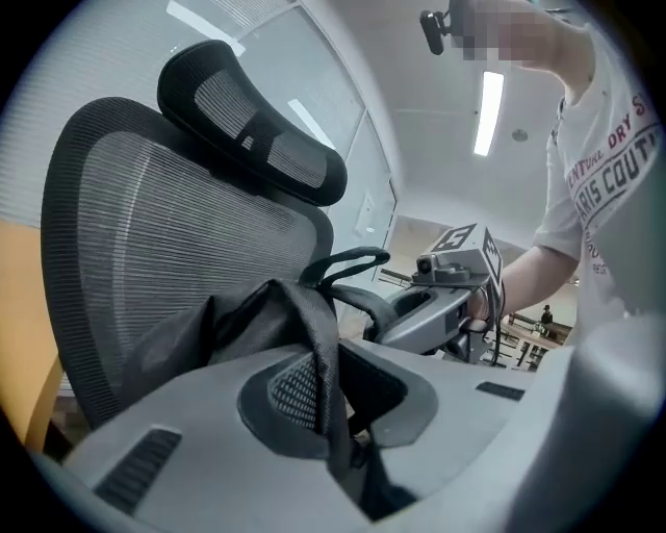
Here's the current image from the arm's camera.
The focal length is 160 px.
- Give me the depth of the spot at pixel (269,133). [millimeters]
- 225 mm.
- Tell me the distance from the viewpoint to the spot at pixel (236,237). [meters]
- 0.244 m.
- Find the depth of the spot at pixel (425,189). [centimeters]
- 270.5 cm.
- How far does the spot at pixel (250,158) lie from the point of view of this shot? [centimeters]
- 20.9 cm.
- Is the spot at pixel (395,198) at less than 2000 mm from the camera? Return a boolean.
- False
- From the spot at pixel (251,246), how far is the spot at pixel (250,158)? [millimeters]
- 152 mm.
